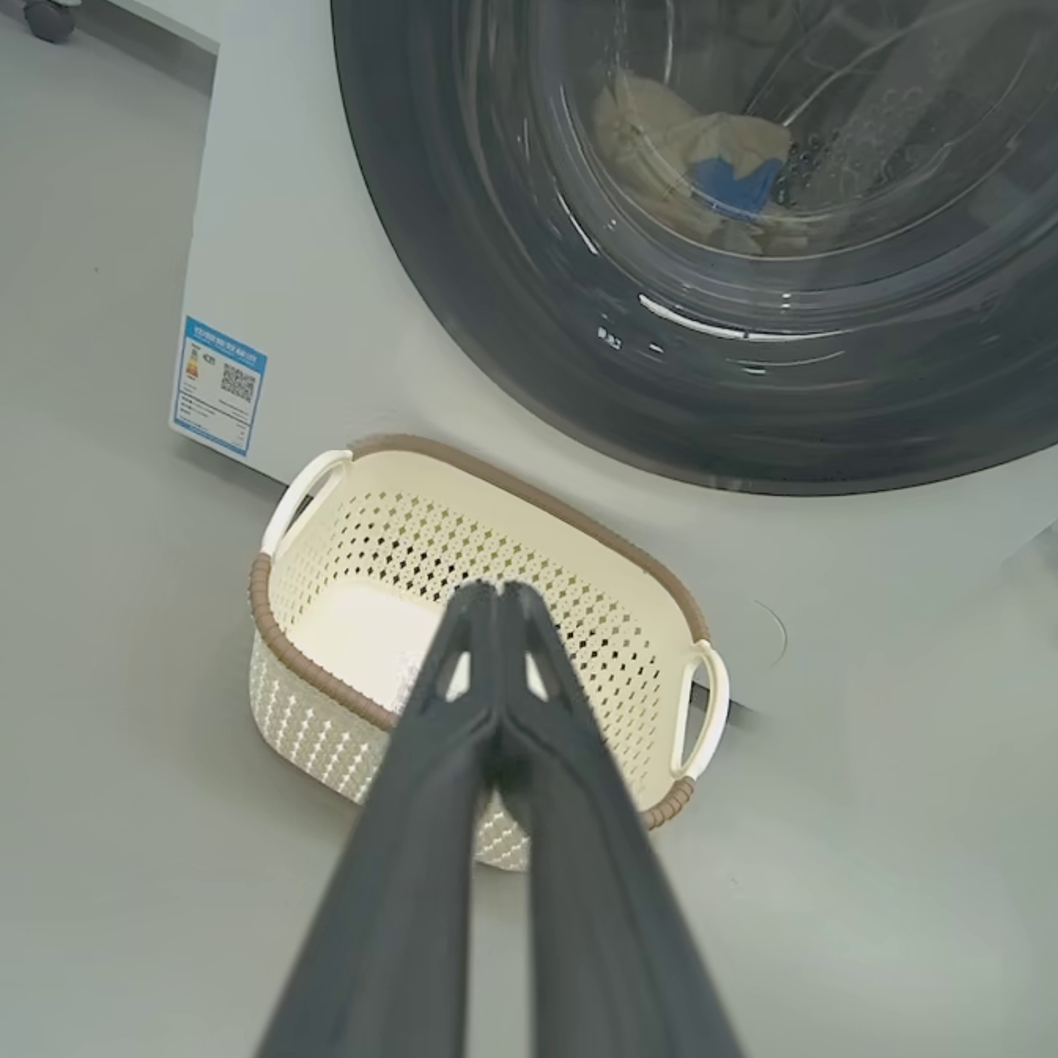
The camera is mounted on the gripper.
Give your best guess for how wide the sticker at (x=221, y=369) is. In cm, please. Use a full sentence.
For the sticker at (x=221, y=369), the width is 6.7 cm.
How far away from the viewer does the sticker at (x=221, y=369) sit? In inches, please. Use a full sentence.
Along the camera's viewing axis, the sticker at (x=221, y=369) is 23.0 in out.
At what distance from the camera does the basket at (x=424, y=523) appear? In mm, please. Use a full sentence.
Relative to the camera, the basket at (x=424, y=523) sits at a depth of 600 mm.
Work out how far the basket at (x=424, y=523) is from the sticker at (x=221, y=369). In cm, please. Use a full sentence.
The vector from the basket at (x=424, y=523) to the sticker at (x=221, y=369) has a length of 19.3 cm.
